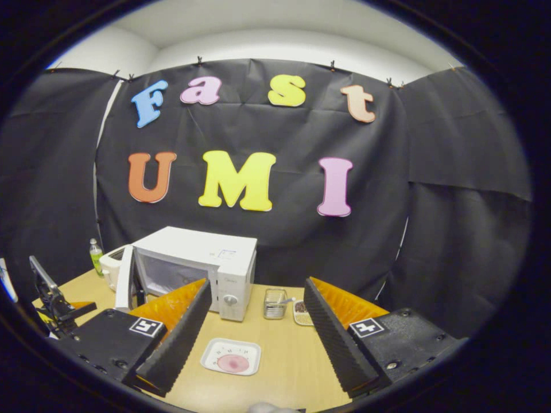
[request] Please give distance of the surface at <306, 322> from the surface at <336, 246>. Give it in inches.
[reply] ~18.4 in.
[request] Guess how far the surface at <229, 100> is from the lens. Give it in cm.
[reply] ~77.5 cm.
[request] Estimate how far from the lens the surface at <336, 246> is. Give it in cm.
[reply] ~86.9 cm.
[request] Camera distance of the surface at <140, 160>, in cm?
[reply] ~74.4 cm.
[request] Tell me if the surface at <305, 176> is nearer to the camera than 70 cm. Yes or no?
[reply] No.
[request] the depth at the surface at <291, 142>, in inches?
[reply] ~32.7 in.
